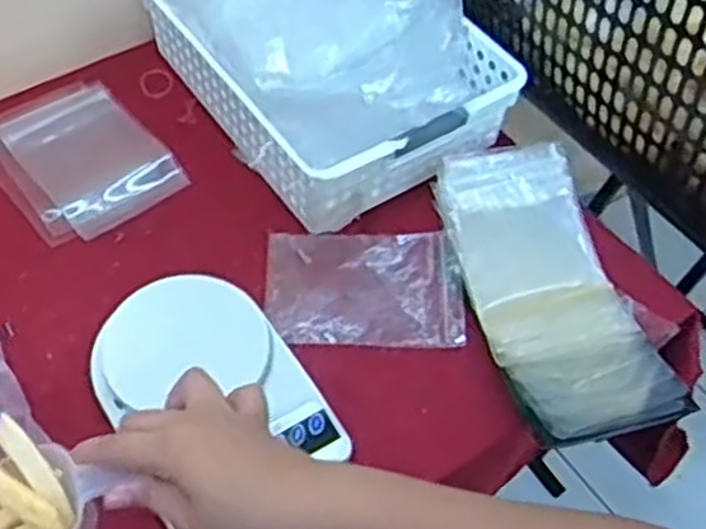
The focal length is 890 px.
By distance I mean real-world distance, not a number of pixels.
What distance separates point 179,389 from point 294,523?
0.111m

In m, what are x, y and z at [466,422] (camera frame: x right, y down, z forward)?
(0.077, 0.108, 0.612)

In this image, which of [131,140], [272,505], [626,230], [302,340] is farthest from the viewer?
[626,230]

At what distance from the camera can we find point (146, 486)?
467 mm

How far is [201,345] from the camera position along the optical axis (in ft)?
1.971

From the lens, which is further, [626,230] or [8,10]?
[626,230]

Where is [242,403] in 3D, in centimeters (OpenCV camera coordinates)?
(-6.4, 8.0, 51.0)

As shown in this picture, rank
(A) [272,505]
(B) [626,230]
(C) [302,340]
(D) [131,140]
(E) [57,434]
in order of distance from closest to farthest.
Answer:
1. (A) [272,505]
2. (E) [57,434]
3. (C) [302,340]
4. (D) [131,140]
5. (B) [626,230]

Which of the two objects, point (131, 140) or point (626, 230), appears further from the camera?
point (626, 230)

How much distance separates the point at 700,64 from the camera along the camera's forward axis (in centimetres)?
60.1

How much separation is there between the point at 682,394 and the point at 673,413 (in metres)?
0.014

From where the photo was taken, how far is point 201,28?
724mm

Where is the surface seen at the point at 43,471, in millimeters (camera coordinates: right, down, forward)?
(-165, 111, 472)

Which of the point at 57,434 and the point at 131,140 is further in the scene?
the point at 131,140

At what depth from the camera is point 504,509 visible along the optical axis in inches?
18.52

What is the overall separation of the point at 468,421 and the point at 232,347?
17.0cm

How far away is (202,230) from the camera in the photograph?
0.727 metres

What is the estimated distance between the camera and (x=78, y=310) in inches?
26.30

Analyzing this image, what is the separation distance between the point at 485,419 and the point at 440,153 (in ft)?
0.763

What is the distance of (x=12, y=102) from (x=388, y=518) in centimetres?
55.2

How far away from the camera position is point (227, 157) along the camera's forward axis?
2.487 ft

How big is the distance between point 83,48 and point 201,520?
1.700 ft

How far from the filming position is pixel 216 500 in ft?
1.465
